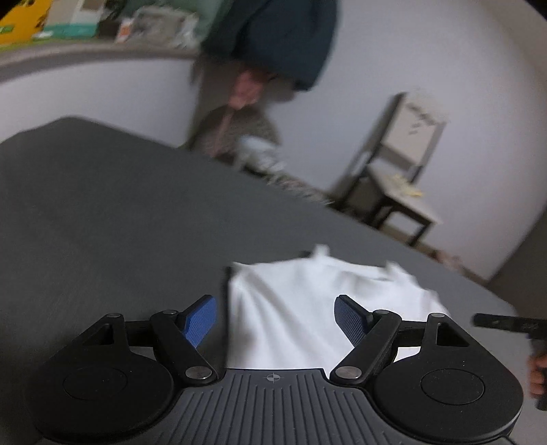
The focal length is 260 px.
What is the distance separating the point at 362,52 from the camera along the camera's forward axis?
1.315m

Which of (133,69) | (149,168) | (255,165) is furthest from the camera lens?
(255,165)

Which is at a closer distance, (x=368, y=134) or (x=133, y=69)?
(x=133, y=69)

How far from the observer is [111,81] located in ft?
1.805

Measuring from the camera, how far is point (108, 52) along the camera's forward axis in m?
0.448

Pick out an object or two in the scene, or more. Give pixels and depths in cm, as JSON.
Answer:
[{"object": "dark grey table", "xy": [103, 223], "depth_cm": 23.9}, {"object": "white shirt", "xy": [308, 308], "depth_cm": 27.4}]

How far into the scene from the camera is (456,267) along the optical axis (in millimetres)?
2155

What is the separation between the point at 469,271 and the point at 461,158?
145.3cm

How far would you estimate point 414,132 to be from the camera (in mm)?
1566

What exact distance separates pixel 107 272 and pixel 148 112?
972mm

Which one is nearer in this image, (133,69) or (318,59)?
(133,69)

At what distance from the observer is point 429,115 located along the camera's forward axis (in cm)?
149.4

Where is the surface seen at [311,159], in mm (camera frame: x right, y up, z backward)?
(290, 586, -1818)

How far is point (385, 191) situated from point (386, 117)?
718mm

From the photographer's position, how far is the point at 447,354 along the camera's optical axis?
59 mm

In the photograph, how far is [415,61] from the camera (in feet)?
4.220

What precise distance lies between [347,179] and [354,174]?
2.77 inches

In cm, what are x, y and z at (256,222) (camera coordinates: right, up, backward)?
(-2.2, 2.3, -35.6)
